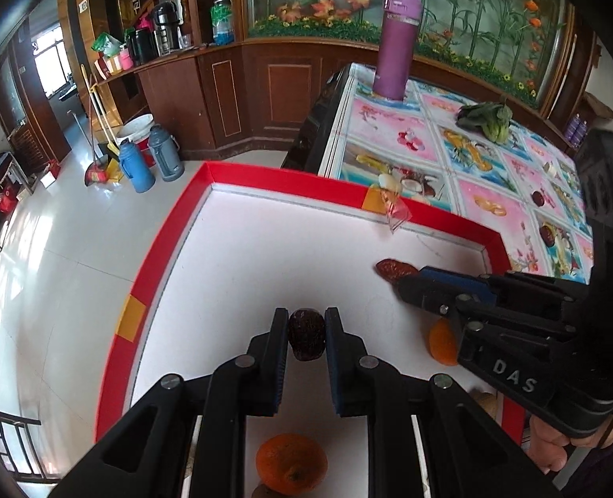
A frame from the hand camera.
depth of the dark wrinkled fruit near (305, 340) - 108 mm.
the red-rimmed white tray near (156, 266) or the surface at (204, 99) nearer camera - The red-rimmed white tray near (156, 266).
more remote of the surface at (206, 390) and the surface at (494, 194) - The surface at (494, 194).
